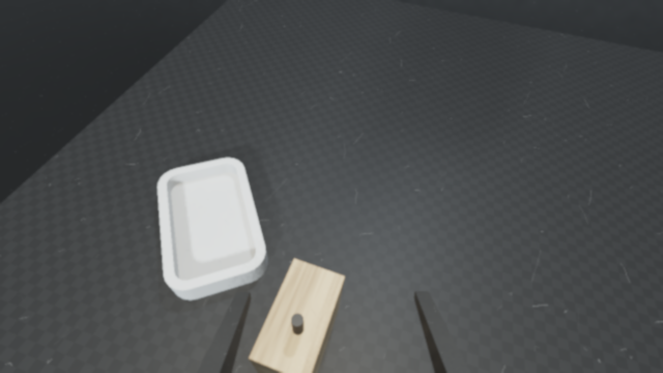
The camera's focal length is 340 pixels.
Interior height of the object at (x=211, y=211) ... 1.5 centimeters
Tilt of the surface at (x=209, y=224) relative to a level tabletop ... 0 deg
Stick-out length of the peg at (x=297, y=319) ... 2.0 centimeters
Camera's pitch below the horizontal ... 53 deg
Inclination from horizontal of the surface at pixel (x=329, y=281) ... 0 deg
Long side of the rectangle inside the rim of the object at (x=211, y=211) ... 12.1 centimeters
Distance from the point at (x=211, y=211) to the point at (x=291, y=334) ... 17.7 centimeters
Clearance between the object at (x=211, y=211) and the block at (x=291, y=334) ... 3.8 centimeters
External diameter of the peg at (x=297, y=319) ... 0.8 centimeters
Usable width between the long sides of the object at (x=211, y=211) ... 7.0 centimeters
